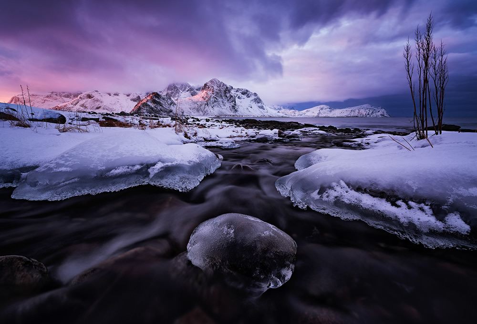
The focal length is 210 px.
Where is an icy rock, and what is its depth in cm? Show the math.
Pixel: (117, 167)
Endpoints: (18, 184), (214, 156)
Apparent span = √((214 - 18)² + (184 - 156)²) = 198 px
Real span ≈ 135.0 cm
Distance = focal length · real span / apparent span = 210 · 135.0 / 198 = 143.2 cm
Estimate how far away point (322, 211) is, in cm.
139.0
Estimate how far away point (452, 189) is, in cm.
134.7
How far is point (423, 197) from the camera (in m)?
1.352
